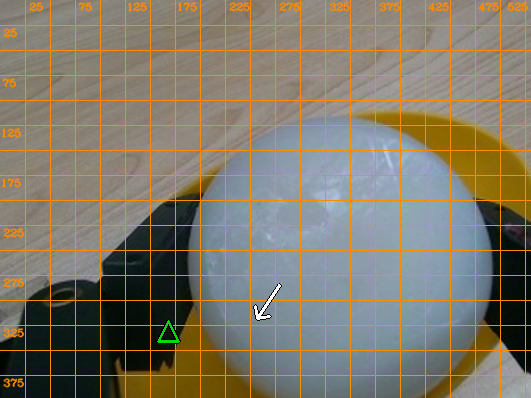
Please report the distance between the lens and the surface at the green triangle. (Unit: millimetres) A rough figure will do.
75 mm, roughly.
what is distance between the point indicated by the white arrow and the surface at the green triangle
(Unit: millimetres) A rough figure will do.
About 20 mm.
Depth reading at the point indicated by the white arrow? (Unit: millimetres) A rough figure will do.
Depth: 67 mm.
